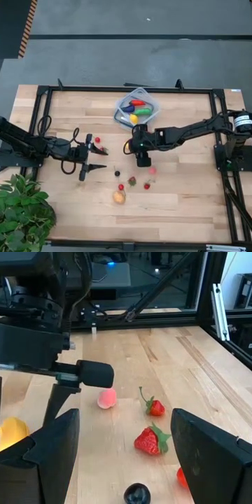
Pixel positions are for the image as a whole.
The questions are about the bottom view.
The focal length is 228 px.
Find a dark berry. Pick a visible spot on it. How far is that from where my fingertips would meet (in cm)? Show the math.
Where the fingertips would meet: pixel (127, 419), depth ~ 11.0 cm
Dark berry: pixel (137, 494), depth ~ 21.5 cm
Forward = object depth - fingertip depth = 21.5 - 11.0 = 10.5 cm
Right of the fingertips ~ 2.0 cm
Down from the fingertips ~ 9.0 cm
Total distance = sqrt(forward**2 + right**2 + down**2) = sqrt(10.5**2 + 2.0**2 + 9.0**2) = 14.0 cm
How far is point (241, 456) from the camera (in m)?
0.063
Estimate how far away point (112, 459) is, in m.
0.271
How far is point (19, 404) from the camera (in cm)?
36.3
